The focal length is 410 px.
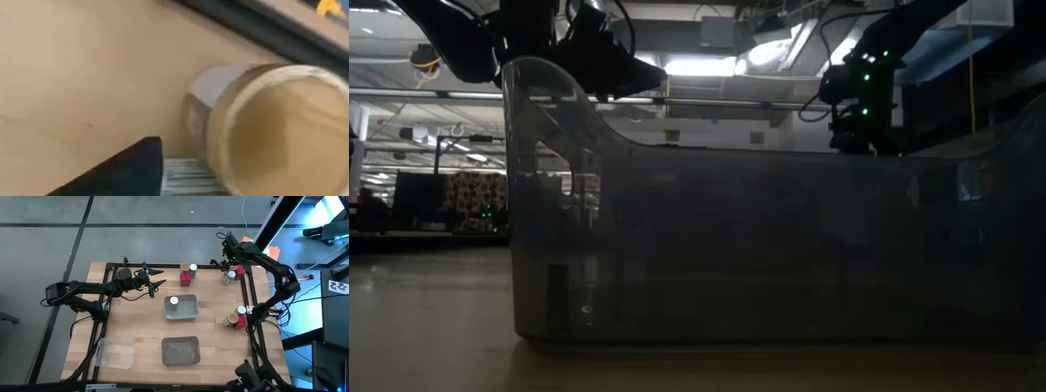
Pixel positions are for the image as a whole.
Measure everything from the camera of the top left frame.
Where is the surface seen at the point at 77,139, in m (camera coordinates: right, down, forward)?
(-0.053, 0.023, 0.242)

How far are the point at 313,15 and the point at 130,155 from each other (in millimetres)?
183

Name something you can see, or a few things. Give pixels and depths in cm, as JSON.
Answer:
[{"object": "tan-topped cylinder", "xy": [292, 142], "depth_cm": 14.4}]

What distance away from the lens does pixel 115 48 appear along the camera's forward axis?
24.0 centimetres

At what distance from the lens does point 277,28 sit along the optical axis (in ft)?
0.77

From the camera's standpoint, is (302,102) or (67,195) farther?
(302,102)

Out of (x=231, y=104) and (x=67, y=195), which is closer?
(x=67, y=195)

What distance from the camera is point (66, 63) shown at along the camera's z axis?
23.8 centimetres

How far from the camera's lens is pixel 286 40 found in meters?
0.24

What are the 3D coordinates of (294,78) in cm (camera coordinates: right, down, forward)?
(4.2, -0.7, 14.1)

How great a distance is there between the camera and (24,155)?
240 mm

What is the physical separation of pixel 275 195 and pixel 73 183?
84mm

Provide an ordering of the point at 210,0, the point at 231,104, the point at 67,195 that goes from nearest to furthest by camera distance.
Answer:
the point at 67,195, the point at 231,104, the point at 210,0

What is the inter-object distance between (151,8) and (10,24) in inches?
2.95

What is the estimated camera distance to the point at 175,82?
0.804ft

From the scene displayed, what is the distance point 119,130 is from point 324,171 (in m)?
0.13

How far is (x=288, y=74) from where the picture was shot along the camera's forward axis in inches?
5.49

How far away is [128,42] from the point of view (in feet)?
0.79
